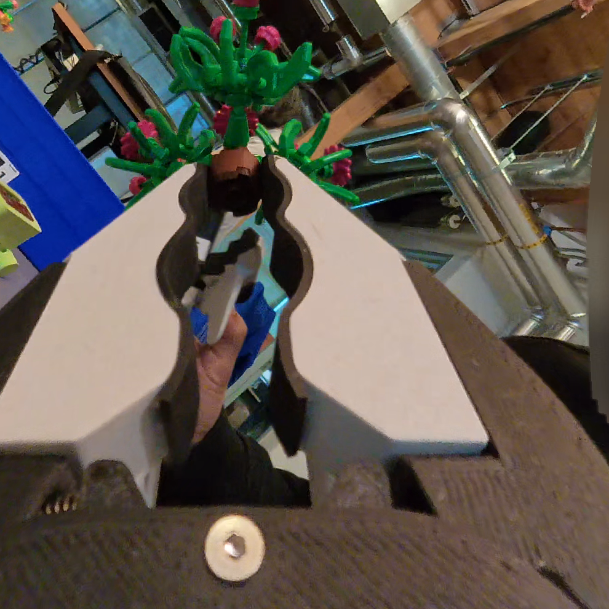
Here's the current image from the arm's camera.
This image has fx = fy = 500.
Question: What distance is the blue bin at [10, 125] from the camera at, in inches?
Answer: about 15.9 in

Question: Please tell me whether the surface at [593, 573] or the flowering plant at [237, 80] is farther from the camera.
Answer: the flowering plant at [237, 80]

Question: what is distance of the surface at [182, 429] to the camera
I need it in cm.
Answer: about 7.7 cm

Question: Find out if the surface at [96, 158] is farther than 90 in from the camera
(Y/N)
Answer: Y

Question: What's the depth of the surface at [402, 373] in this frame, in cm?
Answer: about 7.9 cm

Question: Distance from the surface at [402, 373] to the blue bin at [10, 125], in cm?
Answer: about 46.7 cm

